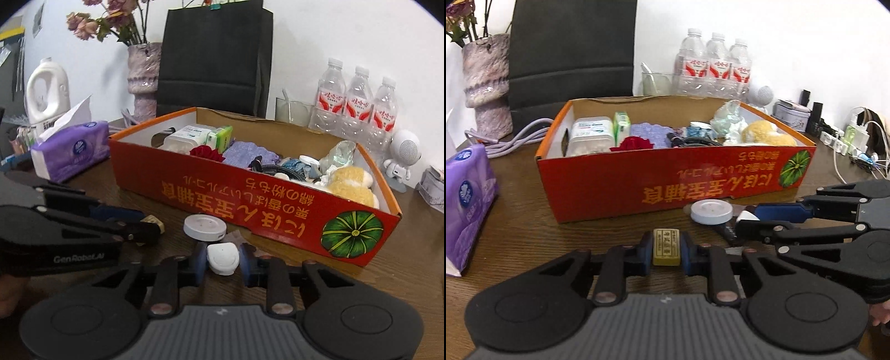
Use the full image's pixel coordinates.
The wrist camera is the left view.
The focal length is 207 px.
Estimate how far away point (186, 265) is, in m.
0.095
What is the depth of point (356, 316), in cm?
4.5
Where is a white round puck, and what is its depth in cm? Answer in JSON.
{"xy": [204, 225], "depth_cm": 19.1}
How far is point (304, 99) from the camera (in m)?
0.413
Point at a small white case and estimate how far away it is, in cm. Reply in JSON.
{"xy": [222, 257], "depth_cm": 16.0}
